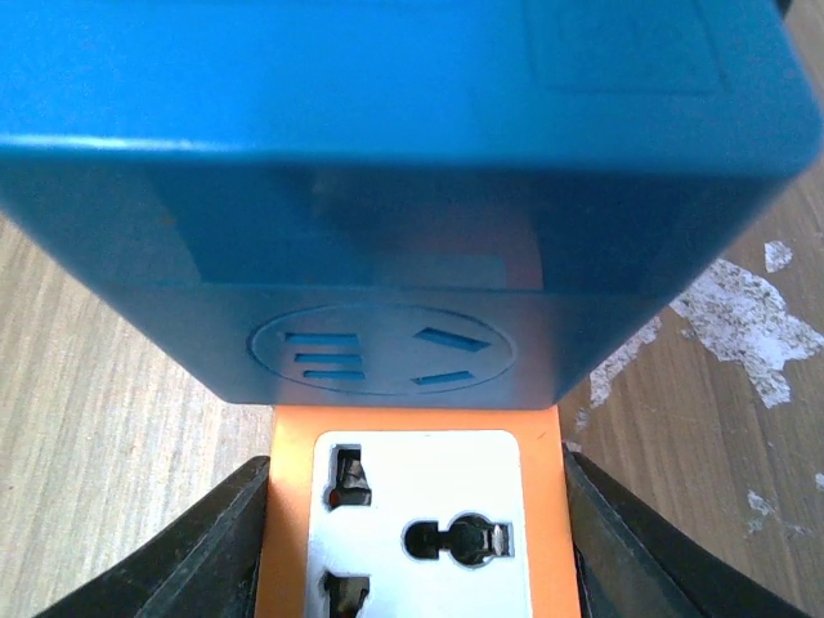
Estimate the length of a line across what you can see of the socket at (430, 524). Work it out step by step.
True size ≈ 3.4 cm
Opposite edges: (309, 524), (524, 524)
Size in the image = 524 - 309 = 215 px
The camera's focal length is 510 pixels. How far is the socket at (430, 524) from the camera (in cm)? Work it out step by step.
Distance from the camera = focal length * true size / size in the image = 510 * 3.4 / 215 = 8.1 cm
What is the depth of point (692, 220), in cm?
3.5
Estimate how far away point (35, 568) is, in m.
0.10
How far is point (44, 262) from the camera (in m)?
0.14
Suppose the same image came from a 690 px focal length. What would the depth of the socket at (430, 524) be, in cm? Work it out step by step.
Distance from the camera = focal length * true size / size in the image = 690 * 3.4 / 215 = 10.9 cm
